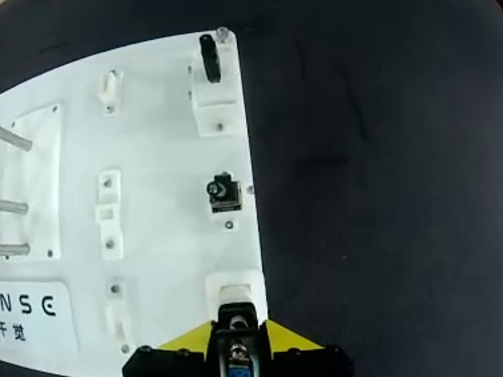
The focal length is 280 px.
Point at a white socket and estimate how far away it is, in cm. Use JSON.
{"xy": [236, 292], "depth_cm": 13.3}
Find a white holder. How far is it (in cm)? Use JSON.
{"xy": [213, 105], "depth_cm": 15.5}
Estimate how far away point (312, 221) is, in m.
0.181
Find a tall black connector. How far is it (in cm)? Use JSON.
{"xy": [208, 57], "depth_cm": 13.3}
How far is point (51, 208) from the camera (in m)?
0.163
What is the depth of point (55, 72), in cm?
17.5
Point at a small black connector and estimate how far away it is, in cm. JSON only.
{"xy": [225, 193], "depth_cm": 15.3}
